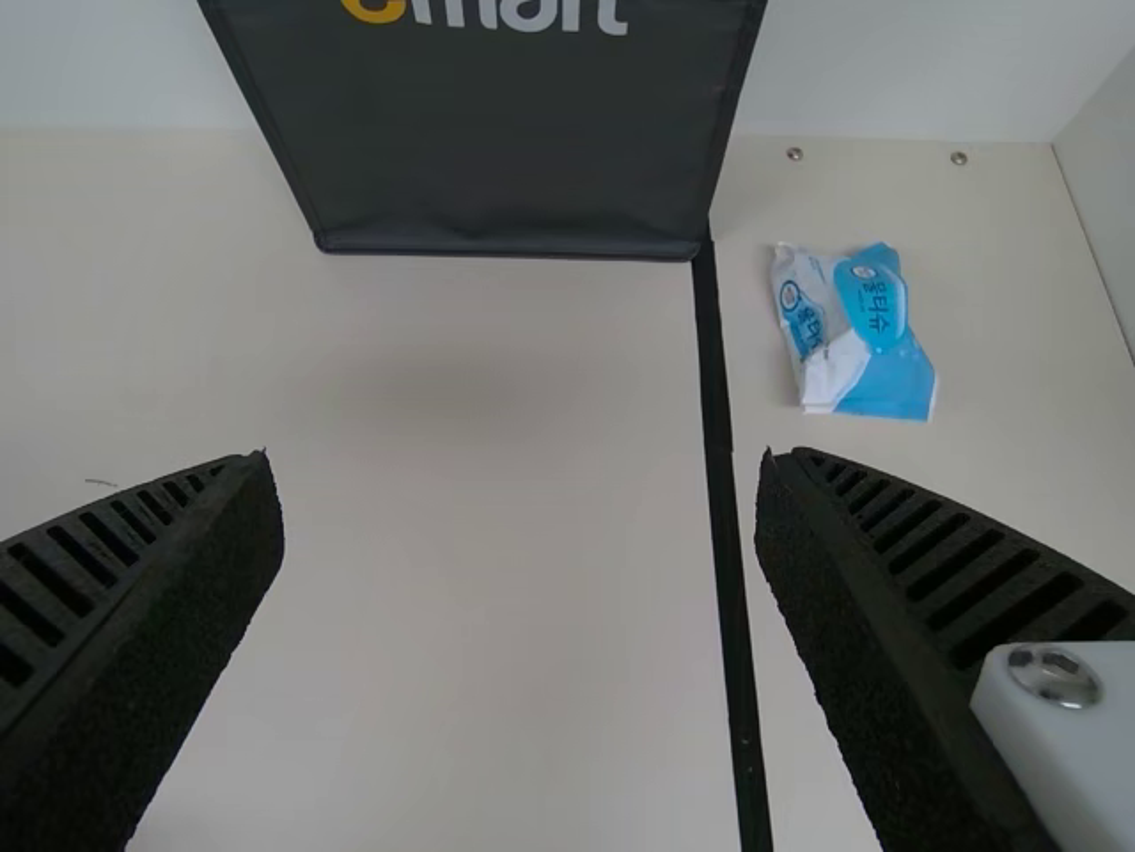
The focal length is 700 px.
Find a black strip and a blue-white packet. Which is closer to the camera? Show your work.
Black strip: pixel (712, 347), depth ≈ 50.7 cm
Blue-white packet: pixel (861, 362), depth ≈ 45.1 cm
Depths: 45.1 < 50.7
Closer: blue-white packet
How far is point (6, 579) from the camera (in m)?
0.077
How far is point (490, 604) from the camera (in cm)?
42.7
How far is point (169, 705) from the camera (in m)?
0.080
